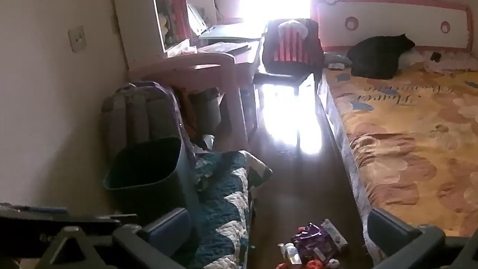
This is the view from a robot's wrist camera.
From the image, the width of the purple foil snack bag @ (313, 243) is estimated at 0.157 meters.
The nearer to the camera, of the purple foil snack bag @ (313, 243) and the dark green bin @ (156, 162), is the dark green bin.
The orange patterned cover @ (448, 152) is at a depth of 1.011 meters.
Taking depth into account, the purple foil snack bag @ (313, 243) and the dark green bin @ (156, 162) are 0.722 meters apart.
